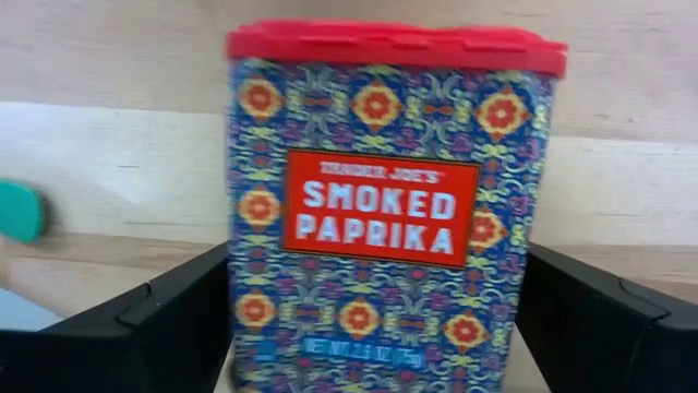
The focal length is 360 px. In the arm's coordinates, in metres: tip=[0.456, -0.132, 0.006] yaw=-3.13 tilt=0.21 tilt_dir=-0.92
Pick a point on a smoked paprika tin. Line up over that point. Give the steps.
Smoked paprika tin: at (389, 207)
Going straight down, the gripper lands at: (381, 255)
Offset right in the picture ~ 0.002 m
Offset up in the picture ~ 0.023 m
Picture right, in the arm's axes = (cos(yaw), sin(yaw)) = (cos(-3.13), sin(-3.13)) = (-1.000, -0.012)
Picture up, in the arm's axes = (-sin(yaw), cos(yaw)) = (0.012, -1.000)
Move = offset right * picture right + offset up * picture up = 0.002 * (-1.000, -0.012) + 0.023 * (0.012, -1.000) = (-0.002, -0.023) m
Goal = tip + move = (0.456, -0.132) + (-0.002, -0.023) = (0.454, -0.155) m
Distance to move = sqrt((-0.002)**2 + (-0.023)**2) = 0.023 m
Lined up before the move (within 0.02 m)? 0.023 >= 0.02, so no
